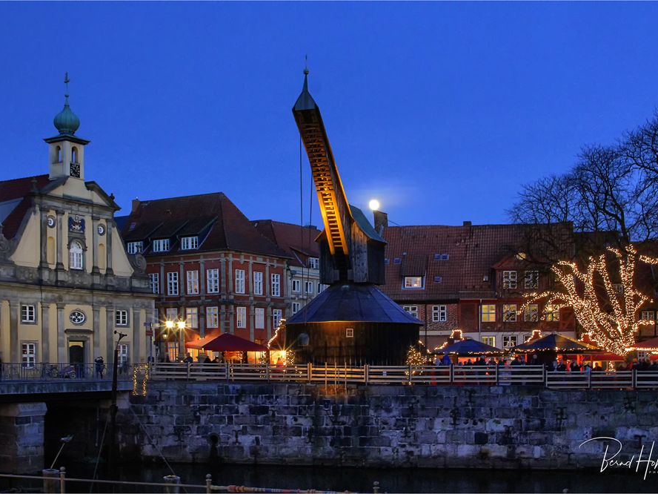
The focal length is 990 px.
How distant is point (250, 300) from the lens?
6566 centimetres

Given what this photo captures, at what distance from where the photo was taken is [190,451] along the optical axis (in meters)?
37.0

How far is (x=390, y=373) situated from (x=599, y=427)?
8416 millimetres

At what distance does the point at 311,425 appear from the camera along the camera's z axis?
3589cm

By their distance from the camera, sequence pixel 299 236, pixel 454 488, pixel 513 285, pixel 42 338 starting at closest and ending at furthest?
pixel 454 488 < pixel 42 338 < pixel 513 285 < pixel 299 236

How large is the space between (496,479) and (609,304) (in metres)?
22.8

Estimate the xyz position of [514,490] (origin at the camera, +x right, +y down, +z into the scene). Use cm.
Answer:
(587, 770, 3108)

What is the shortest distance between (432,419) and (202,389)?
347 inches

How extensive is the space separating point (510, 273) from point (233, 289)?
1803cm

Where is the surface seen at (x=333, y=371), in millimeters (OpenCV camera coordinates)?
(154, 4684, 36971)

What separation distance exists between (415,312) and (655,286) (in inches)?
568

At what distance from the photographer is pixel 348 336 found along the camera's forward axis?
132ft

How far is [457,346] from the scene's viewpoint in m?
40.1

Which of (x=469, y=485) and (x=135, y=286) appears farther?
(x=135, y=286)

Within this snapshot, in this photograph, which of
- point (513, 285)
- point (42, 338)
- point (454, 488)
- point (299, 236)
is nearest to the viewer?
point (454, 488)

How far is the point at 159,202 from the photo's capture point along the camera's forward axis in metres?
72.3

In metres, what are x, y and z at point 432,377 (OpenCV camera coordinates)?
(3.71, 4.67, 35.32)

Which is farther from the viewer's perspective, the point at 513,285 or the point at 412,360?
the point at 513,285

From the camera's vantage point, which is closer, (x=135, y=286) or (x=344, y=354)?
(x=344, y=354)

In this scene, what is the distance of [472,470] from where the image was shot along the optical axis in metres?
34.2

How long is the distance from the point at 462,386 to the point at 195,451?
1030 cm

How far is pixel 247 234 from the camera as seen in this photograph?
67288mm

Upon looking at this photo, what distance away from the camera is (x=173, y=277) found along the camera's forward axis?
6612 centimetres
